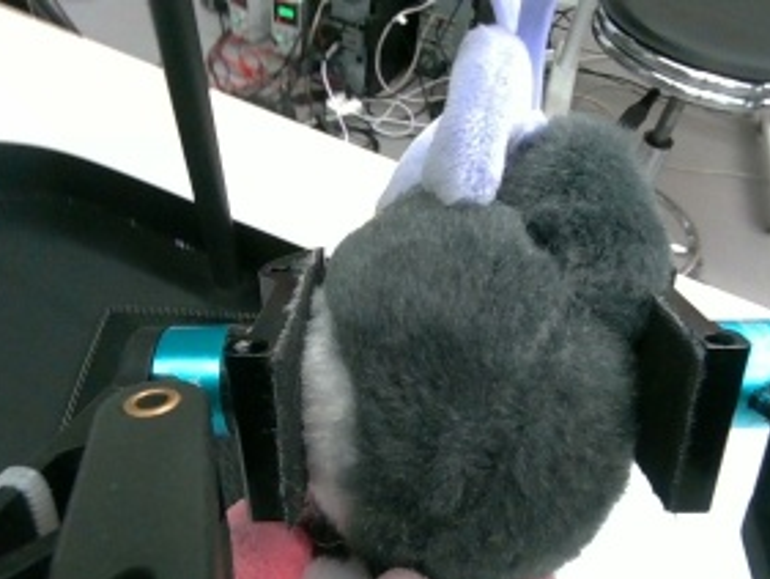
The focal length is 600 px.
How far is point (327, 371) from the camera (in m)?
0.09
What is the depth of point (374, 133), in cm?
137.5
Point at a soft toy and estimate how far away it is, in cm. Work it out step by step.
Location: (483, 294)
Endpoints: (313, 297), (632, 407)
Apparent size = √((632 - 313)² + (407 - 297)²) = 337 px
Real size ≈ 5.4 cm
Depth = focal length · real size / apparent size = 600 · 5.4 / 337 = 9.6 cm
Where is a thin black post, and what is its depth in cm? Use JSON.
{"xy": [209, 201], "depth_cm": 21.1}
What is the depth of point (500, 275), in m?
0.09
